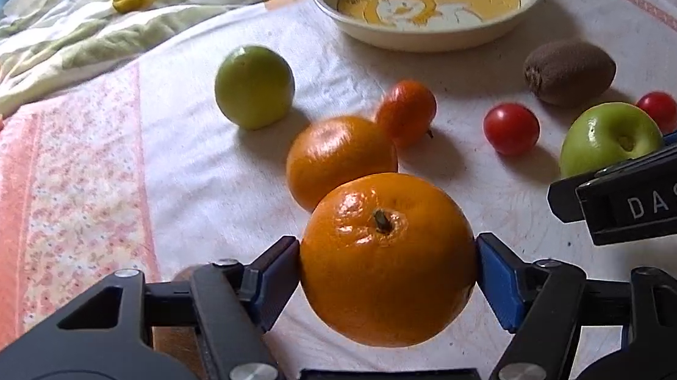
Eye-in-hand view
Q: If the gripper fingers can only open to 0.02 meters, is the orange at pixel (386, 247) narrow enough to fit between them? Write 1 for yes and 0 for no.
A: 0
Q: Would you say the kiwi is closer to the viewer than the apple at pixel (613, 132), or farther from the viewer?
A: Farther
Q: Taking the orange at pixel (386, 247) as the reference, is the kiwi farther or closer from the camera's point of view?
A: Farther
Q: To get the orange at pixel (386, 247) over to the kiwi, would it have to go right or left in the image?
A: Right
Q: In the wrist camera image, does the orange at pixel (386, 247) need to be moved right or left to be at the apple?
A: Right
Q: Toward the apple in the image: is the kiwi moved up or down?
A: Down
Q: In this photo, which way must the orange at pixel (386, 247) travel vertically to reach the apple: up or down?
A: Up
